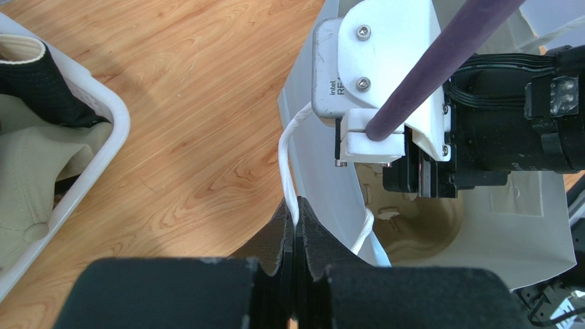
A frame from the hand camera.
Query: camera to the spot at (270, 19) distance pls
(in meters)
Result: 0.433 m
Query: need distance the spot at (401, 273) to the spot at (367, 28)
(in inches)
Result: 3.9 in
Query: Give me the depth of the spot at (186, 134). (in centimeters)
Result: 39.4 cm
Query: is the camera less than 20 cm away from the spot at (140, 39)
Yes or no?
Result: no
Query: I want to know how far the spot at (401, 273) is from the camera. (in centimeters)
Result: 3.2 cm
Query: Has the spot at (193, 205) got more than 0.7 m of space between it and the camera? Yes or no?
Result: no
